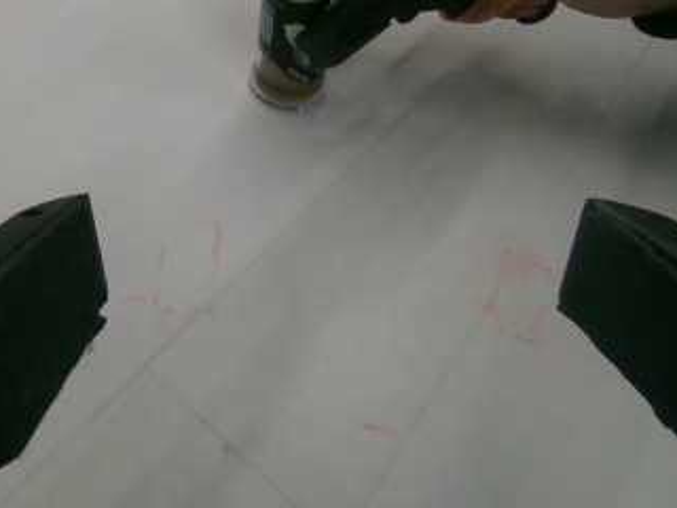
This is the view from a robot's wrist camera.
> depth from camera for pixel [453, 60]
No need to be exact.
30 cm
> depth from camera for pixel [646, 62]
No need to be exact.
35 cm
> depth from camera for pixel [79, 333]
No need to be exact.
8 cm
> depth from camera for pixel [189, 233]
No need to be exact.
19 cm
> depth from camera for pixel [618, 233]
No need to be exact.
8 cm
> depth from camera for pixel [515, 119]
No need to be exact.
28 cm
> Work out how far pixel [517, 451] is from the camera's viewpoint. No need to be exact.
18 cm
